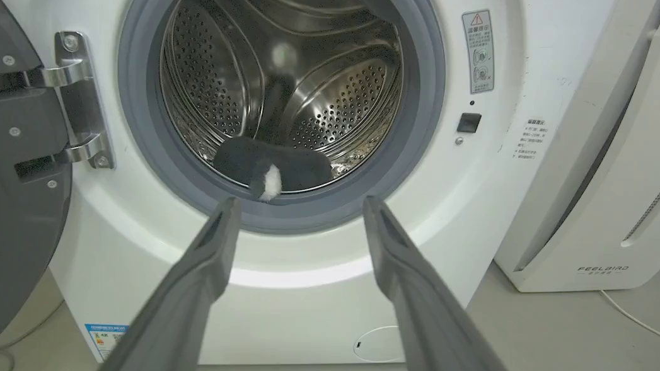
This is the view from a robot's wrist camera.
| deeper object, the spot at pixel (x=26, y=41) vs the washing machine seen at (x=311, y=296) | The washing machine seen at (x=311, y=296) |
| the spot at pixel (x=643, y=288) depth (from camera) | 86.5 centimeters |
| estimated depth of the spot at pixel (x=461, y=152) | 38.2 centimeters |
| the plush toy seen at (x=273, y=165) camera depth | 48.2 centimeters |
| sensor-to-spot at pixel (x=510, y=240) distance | 82.5 centimeters |
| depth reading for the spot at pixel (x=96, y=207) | 34.1 centimeters |
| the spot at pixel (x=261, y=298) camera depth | 44.6 centimeters |
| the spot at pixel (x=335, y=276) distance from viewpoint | 44.4 centimeters |
